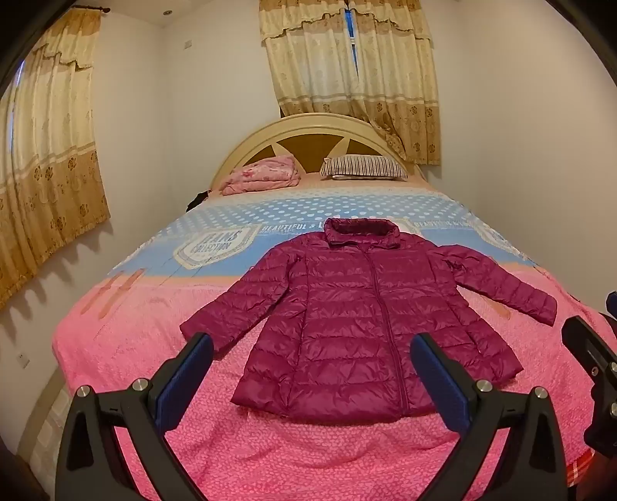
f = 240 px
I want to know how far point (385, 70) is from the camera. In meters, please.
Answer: 1.425 metres
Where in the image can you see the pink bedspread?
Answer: (270, 455)
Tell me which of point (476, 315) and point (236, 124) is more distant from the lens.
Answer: point (236, 124)
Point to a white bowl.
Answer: I can't tell, because I don't see any white bowl.
